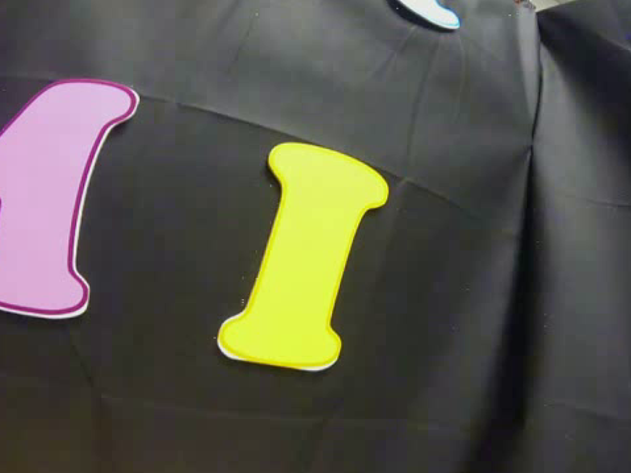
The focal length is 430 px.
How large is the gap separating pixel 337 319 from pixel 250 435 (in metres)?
0.217

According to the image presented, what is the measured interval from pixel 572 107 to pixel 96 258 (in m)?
0.933

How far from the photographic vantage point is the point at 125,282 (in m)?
0.449

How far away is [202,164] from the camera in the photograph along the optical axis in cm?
48.9

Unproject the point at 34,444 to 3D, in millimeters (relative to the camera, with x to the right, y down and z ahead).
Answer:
(-374, 281, 396)

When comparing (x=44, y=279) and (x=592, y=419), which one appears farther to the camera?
(x=592, y=419)

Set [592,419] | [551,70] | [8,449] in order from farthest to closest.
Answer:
[551,70] → [592,419] → [8,449]

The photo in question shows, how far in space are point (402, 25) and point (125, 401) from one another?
2.530 ft

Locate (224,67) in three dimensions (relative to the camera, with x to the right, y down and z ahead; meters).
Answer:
(-0.113, -0.258, 0.507)

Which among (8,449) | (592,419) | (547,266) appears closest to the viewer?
(8,449)

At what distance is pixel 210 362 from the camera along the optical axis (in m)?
0.485

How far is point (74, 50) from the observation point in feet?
1.406

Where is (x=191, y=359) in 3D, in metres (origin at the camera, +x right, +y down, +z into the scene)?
(-0.152, 0.164, 0.476)

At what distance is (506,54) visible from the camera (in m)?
0.758

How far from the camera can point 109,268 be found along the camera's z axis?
44.2cm

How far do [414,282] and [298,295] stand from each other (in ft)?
0.607

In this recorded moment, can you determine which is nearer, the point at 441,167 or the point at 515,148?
the point at 441,167

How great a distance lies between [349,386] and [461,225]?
337mm

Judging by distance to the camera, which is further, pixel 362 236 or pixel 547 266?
pixel 547 266

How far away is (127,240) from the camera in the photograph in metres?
0.451

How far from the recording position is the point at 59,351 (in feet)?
1.362

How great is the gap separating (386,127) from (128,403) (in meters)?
0.553

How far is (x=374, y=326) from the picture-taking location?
57.8cm
